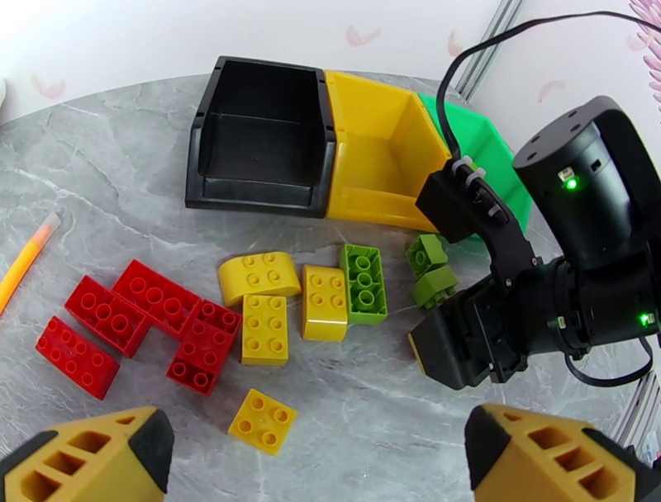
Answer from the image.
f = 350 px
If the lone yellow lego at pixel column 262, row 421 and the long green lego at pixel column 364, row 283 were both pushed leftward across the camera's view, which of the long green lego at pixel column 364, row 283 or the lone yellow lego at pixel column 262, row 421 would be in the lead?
the lone yellow lego
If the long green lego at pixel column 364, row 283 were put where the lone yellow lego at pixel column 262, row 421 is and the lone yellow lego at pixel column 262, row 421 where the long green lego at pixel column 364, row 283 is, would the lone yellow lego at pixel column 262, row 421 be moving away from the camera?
yes
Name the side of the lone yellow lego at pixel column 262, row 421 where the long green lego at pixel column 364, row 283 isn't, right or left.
left
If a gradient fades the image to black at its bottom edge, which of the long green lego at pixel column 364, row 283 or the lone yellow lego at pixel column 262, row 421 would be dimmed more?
the lone yellow lego
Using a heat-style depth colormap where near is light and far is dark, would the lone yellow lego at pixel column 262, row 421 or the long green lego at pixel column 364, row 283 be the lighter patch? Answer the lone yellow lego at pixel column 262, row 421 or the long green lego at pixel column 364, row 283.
the lone yellow lego
